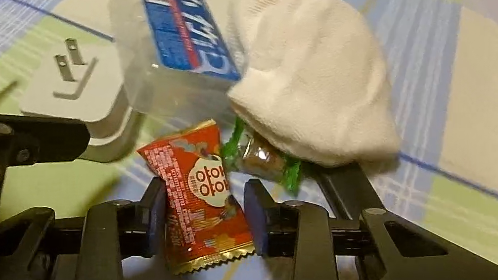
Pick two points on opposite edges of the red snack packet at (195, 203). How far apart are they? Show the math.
Actual size ≈ 5.4 cm
Edges: (174, 134), (214, 264)
Size in pixels = √((214 − 174)² + (264 − 134)²) = 136 px
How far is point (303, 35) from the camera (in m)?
0.168
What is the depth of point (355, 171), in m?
0.164
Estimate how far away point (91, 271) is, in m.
0.064
